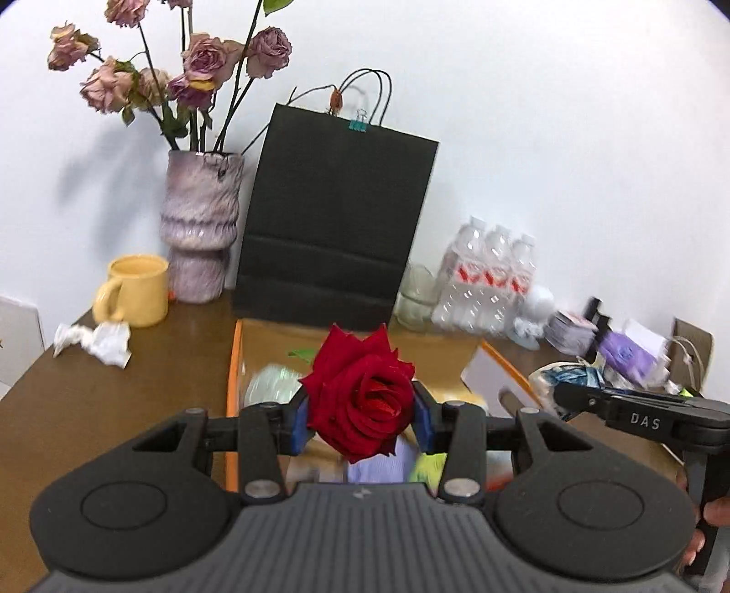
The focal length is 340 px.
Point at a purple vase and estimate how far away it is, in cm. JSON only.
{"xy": [201, 209], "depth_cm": 44.1}
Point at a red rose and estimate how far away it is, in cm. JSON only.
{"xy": [358, 386], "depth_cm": 12.8}
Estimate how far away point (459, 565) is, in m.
0.039
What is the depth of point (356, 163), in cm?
46.6
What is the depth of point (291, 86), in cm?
48.8
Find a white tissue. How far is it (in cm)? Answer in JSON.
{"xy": [107, 340], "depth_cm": 33.2}
